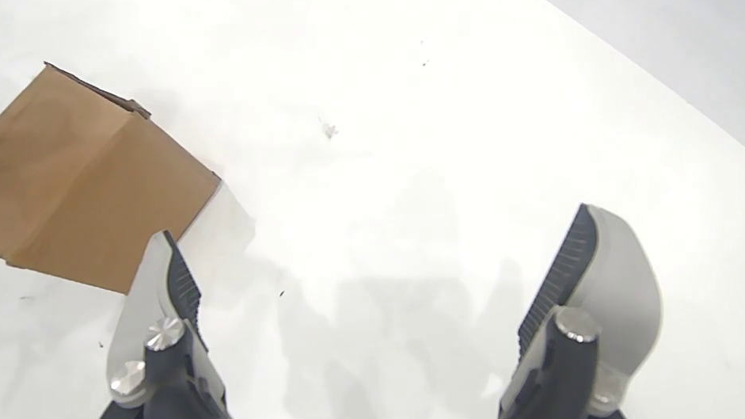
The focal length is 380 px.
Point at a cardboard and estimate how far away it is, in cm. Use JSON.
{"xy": [67, 184], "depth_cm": 14.6}
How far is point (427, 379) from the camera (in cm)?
18.2
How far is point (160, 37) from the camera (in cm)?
30.4
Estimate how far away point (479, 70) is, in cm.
24.9
